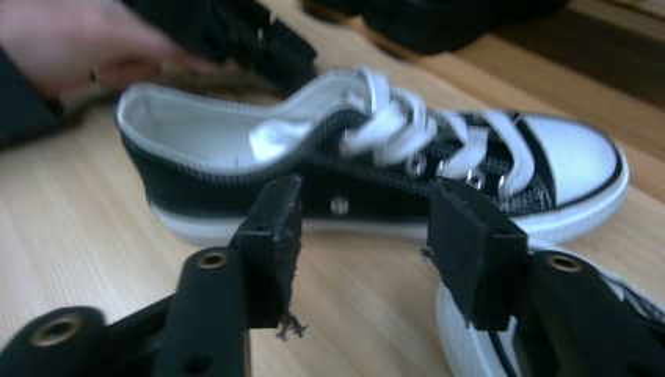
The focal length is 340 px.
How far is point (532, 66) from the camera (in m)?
0.274
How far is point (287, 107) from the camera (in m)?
0.175
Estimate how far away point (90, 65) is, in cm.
21.1
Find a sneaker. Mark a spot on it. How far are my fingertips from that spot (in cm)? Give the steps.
Where the fingertips would meet: at (358, 214), depth ≈ 11.2 cm
Sneaker: at (353, 135), depth ≈ 14.0 cm
Ahead = object depth - fingertip depth = 14.0 - 11.2 = 2.8 cm
Right of the fingertips ≈ 0.0 cm
Down from the fingertips ≈ -3.0 cm
Distance = sqrt(ahead^2 + right^2 + down^2) = sqrt(2.8^2 + 0.0^2 + (-3.0)^2) = 4.1 cm
